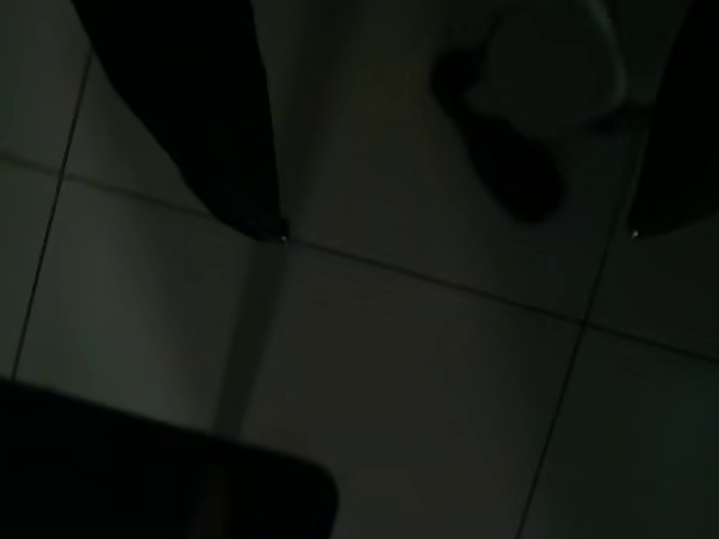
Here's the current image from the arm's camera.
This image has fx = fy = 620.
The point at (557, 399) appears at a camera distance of 656 mm.
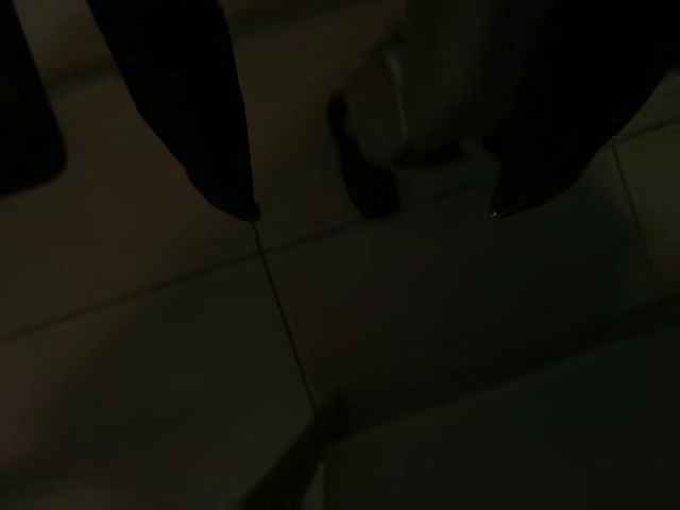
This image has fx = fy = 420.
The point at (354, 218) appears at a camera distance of 620 mm.
